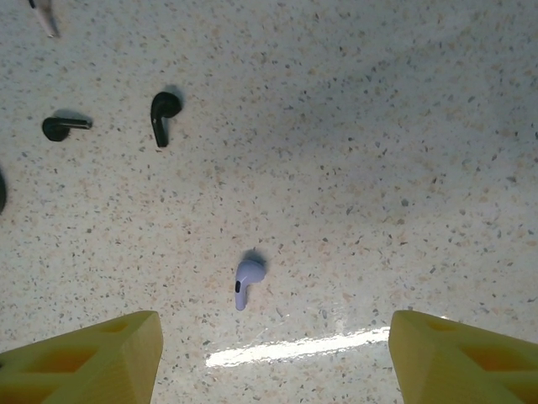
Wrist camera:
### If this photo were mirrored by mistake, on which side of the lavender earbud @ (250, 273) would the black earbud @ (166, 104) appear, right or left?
right

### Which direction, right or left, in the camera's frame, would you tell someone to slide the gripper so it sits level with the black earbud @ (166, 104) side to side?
left

